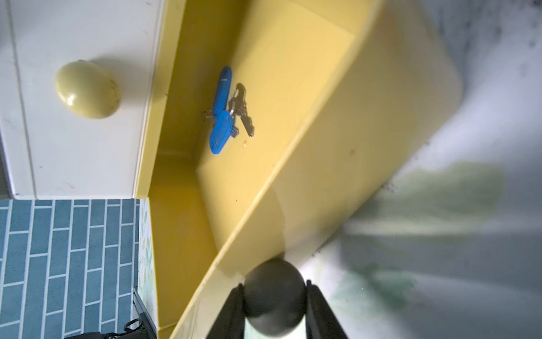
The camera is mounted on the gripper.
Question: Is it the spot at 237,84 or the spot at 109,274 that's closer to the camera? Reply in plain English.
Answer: The spot at 237,84.

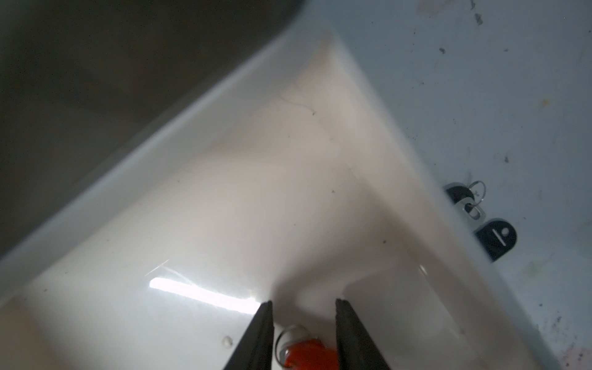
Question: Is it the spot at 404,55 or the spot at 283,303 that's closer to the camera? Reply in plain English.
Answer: The spot at 283,303.

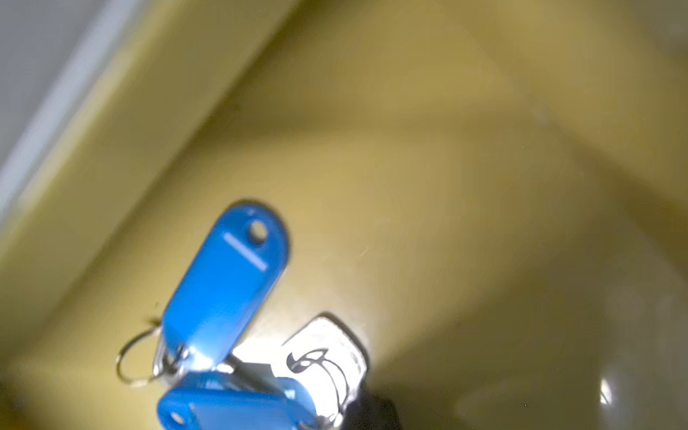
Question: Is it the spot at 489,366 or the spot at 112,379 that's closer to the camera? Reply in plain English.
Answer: The spot at 489,366.

